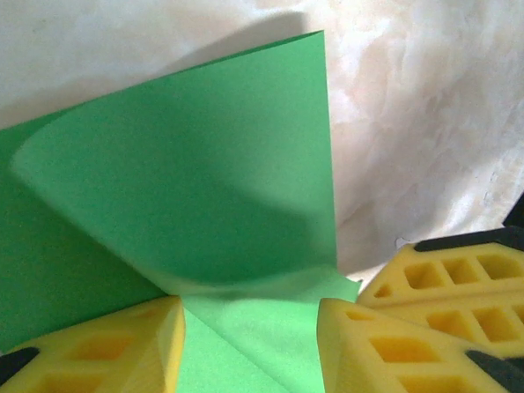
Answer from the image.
How much left-right adjustment before the fingers are lined up with the green paper at <42, 278>? Answer in a sentence.
Lining my fingers up with the green paper at <42, 278> takes a sideways move of 4 cm to the left.
